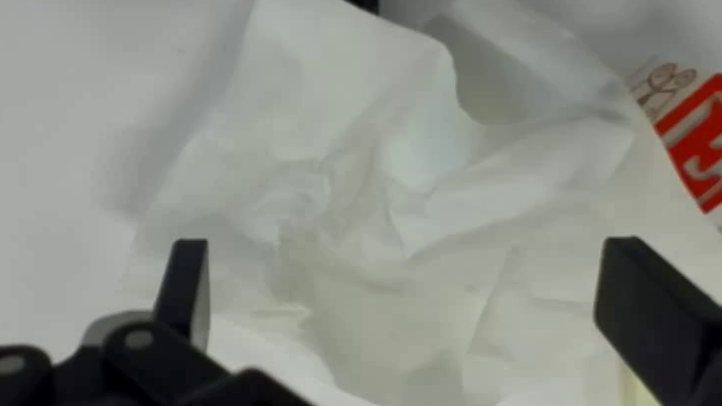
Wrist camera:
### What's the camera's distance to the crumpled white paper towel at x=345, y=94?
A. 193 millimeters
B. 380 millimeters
A. 193 millimeters

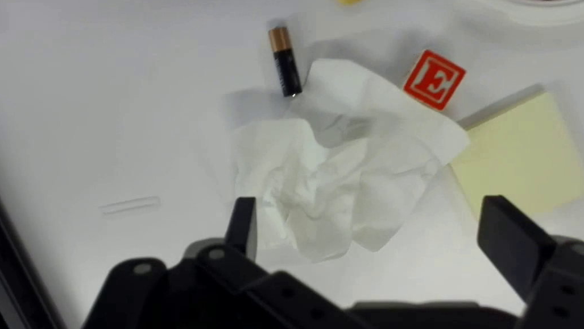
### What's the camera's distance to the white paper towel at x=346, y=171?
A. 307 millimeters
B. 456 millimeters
A. 307 millimeters

